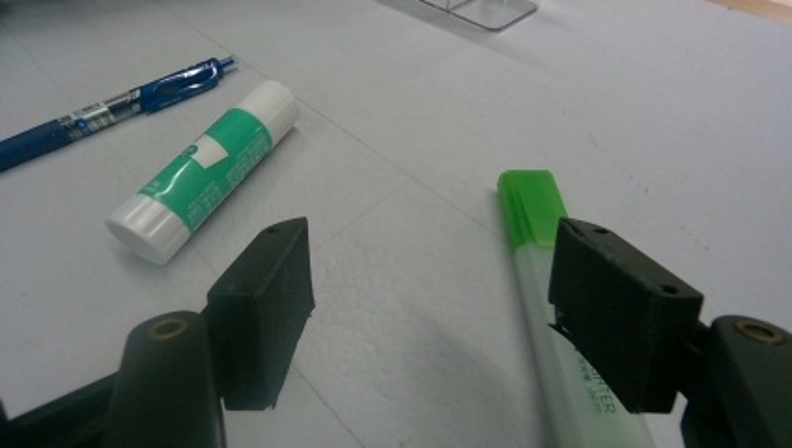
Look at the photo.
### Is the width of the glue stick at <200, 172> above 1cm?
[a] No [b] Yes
b

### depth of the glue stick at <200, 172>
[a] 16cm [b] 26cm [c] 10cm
a

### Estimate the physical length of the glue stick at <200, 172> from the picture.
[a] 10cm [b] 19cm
a

